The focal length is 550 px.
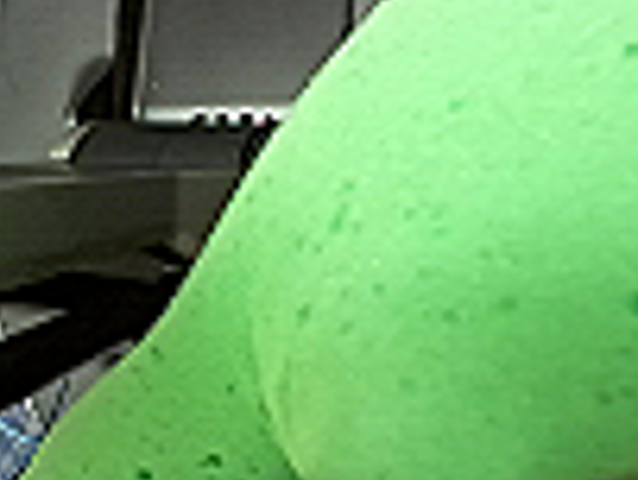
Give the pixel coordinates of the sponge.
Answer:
(533,249)

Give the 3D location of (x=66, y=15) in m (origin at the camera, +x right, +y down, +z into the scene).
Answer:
(-0.211, -0.188, 0.447)

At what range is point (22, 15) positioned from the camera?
0.459 metres

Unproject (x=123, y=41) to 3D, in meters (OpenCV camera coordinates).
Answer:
(-0.159, -0.162, 0.440)

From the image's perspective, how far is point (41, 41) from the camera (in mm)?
451

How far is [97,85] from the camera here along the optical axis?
0.429 meters

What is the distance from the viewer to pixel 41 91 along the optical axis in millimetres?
446

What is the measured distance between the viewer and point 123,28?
44.0 cm

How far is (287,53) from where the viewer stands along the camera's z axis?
17.13 inches

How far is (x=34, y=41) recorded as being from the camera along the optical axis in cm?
45.3

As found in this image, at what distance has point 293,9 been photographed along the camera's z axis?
0.436m
